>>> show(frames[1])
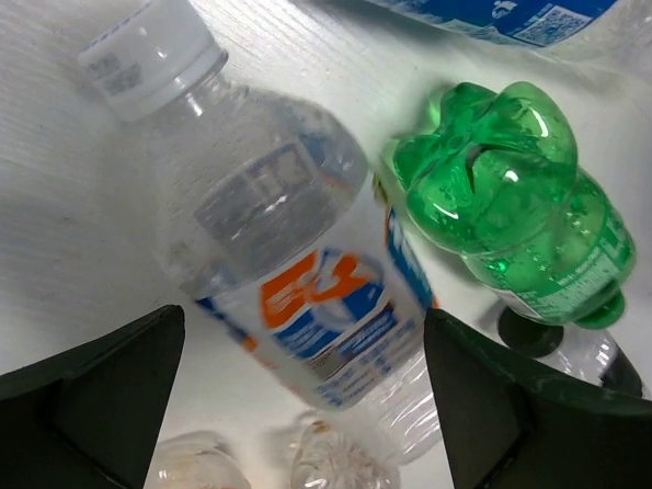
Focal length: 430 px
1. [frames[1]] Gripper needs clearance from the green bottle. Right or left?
left
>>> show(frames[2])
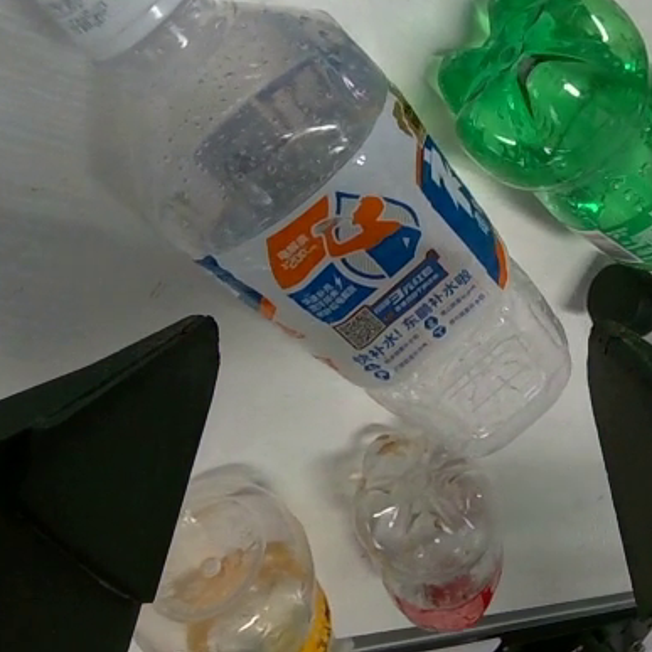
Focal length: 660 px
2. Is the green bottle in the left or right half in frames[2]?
right
